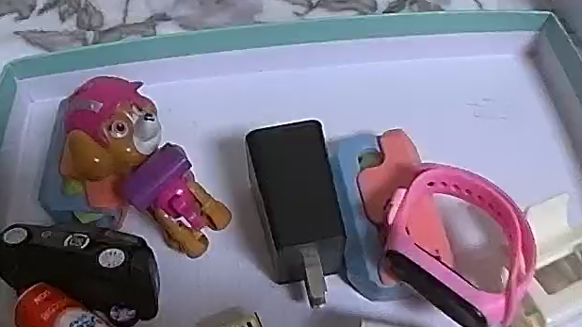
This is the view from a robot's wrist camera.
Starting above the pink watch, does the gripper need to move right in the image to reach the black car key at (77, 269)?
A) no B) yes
A
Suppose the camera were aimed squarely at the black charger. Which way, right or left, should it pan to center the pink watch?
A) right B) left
A
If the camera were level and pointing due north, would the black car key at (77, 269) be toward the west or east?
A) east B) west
B
